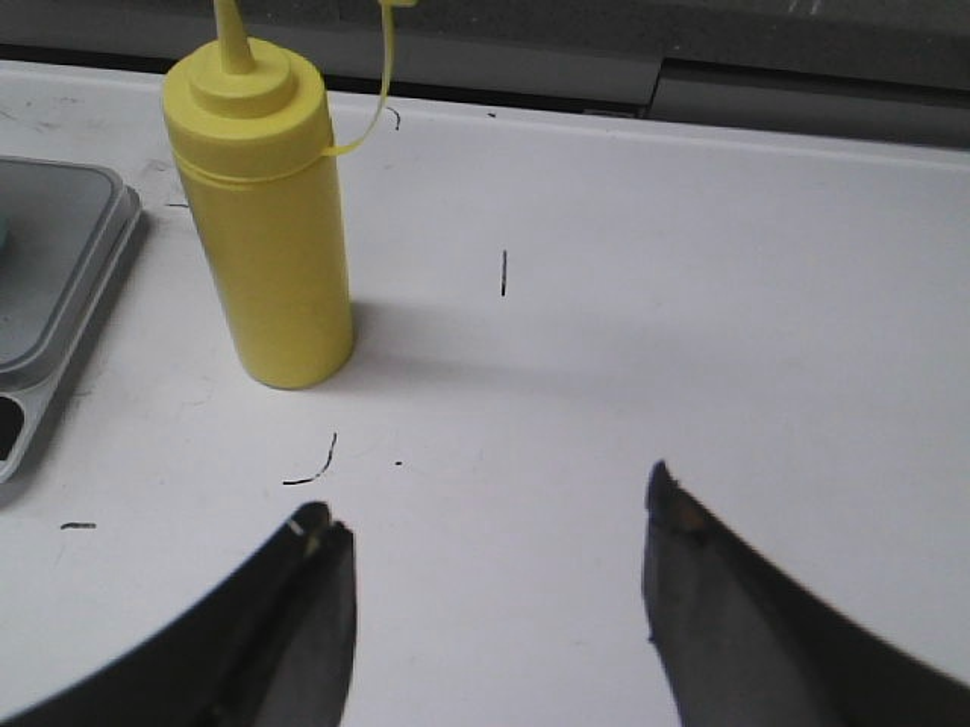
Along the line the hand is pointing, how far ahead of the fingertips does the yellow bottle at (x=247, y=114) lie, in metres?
0.185
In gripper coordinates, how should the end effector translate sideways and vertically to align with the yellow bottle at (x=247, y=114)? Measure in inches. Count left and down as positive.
(3.5, -2.1)
